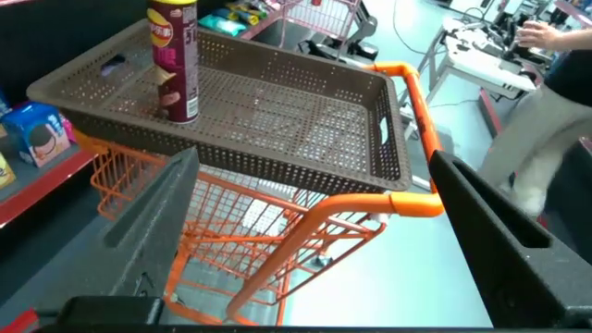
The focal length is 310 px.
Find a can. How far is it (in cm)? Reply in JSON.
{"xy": [175, 60], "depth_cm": 45.0}
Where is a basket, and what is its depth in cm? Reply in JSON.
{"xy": [277, 102], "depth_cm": 62.1}
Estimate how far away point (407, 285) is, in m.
1.348
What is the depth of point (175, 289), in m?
0.970
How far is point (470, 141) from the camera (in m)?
2.380
